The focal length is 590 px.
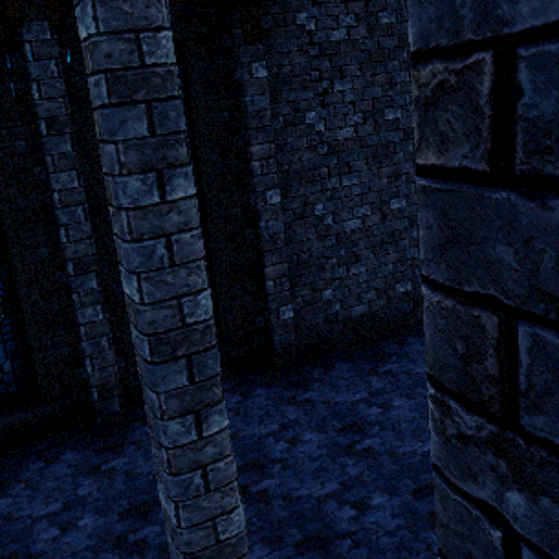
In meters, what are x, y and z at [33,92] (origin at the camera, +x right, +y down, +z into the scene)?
(-3.20, -2.44, 7.17)

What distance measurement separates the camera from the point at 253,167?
890 centimetres

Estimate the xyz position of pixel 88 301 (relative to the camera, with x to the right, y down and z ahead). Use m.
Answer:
(-2.73, 0.29, 8.17)

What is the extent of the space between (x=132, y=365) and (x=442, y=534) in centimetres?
818

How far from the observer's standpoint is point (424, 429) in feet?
26.6

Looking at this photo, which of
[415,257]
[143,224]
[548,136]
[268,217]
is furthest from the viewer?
[415,257]

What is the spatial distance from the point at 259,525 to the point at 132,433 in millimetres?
2752

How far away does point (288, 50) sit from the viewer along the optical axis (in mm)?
8790

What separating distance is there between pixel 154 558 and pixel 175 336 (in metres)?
3.64

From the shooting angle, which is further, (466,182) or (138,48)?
(138,48)

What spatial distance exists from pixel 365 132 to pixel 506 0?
9275 millimetres

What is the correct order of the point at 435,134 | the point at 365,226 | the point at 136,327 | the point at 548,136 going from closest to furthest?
the point at 548,136
the point at 435,134
the point at 136,327
the point at 365,226

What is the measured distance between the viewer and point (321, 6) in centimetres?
888

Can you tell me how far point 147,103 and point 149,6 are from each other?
1.81ft

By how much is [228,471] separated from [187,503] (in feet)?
1.11

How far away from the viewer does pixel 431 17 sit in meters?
0.95

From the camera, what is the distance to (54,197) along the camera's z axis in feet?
25.0

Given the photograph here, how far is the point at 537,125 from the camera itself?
83 centimetres

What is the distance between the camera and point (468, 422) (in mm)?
1124

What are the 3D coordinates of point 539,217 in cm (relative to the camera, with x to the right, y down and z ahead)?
(37, -9, 87)

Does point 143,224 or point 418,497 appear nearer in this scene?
point 143,224

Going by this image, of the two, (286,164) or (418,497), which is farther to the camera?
(286,164)

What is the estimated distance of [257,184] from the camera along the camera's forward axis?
8.99 m
